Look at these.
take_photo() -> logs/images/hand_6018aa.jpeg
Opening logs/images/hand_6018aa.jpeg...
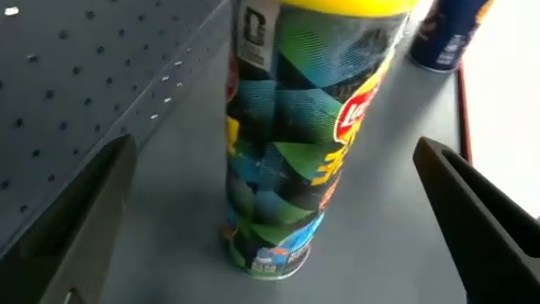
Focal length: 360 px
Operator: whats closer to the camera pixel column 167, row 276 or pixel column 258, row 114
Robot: Pixel column 258, row 114, by the look of it.
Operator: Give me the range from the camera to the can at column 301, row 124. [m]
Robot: The depth is 0.145 meters.
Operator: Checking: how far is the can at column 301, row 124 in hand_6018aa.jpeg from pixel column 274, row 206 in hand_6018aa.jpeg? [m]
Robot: It comes to 0.057 meters.
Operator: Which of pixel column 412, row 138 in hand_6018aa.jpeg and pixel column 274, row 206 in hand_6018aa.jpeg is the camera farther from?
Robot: It's pixel column 412, row 138 in hand_6018aa.jpeg.
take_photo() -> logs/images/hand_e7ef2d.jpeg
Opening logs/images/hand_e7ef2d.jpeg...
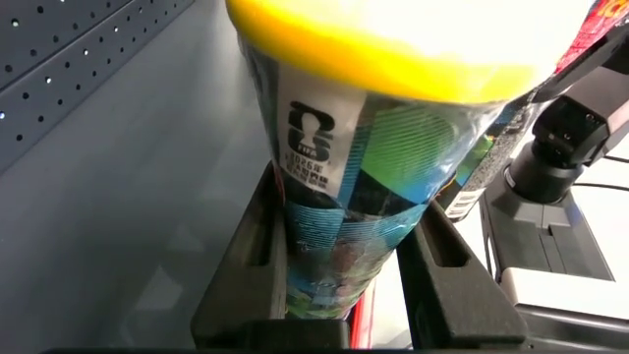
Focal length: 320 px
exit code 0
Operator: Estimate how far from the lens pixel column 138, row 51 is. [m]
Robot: 0.389 meters from the camera.
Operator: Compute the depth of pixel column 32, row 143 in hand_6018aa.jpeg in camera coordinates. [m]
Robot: It's about 0.208 meters away.
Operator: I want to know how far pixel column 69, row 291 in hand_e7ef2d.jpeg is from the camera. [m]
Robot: Depth: 0.206 meters.
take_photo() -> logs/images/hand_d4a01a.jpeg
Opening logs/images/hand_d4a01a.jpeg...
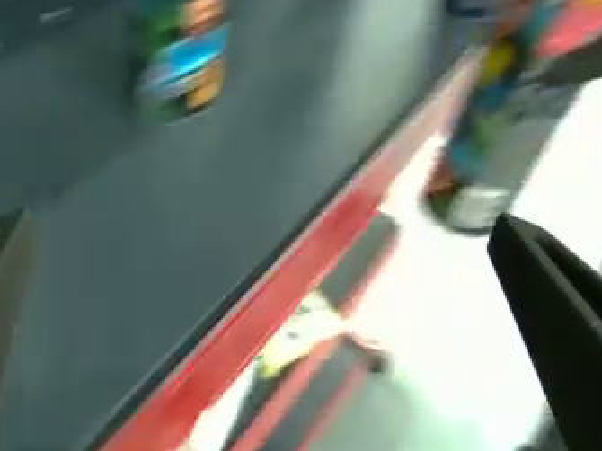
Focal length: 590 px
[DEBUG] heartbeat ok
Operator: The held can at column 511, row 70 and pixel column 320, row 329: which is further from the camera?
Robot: I think pixel column 320, row 329.
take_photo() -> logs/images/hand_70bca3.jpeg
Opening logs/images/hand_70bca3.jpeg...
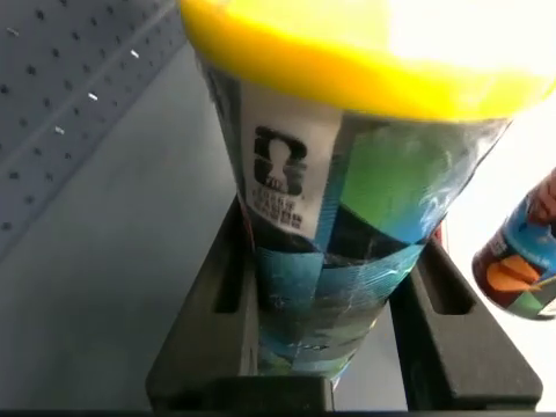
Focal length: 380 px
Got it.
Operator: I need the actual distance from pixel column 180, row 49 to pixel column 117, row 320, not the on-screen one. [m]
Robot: Close to 0.354 meters.
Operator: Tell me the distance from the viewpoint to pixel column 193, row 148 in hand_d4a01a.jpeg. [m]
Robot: Looks like 0.429 meters.
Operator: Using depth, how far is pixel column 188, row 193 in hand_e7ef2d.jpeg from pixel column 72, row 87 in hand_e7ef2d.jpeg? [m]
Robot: ~0.171 meters
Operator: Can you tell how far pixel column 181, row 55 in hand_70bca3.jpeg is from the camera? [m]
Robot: I'd estimate 0.456 meters.
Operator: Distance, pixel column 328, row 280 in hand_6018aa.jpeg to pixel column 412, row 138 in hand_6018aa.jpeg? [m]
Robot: Around 0.176 meters, point to point.
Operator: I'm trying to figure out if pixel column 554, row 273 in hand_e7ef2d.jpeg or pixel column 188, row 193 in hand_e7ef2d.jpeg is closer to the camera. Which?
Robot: That's pixel column 188, row 193 in hand_e7ef2d.jpeg.
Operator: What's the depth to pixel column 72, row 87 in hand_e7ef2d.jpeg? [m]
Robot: The camera is 0.307 meters from pixel column 72, row 87 in hand_e7ef2d.jpeg.
